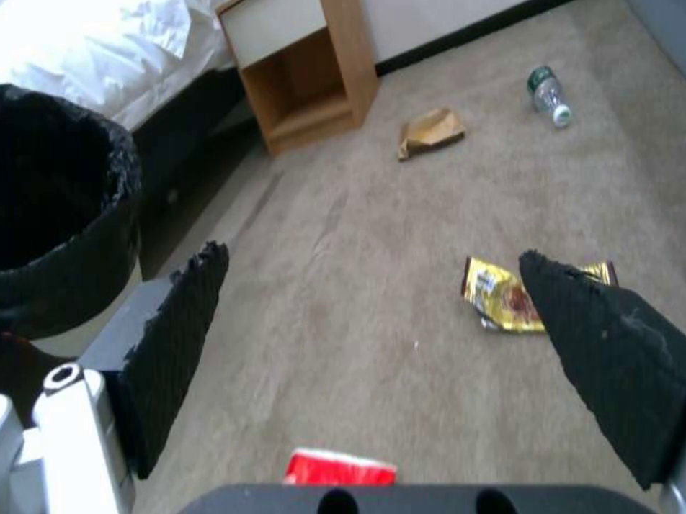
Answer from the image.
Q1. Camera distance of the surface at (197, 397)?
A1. Maybe 687 mm.

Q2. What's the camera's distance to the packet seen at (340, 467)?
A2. I'd estimate 451 mm.

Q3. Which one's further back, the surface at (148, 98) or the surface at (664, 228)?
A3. The surface at (148, 98) is further away.

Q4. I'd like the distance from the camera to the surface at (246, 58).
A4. 1254 mm, roughly.

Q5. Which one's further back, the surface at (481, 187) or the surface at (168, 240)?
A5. It's the surface at (168, 240).

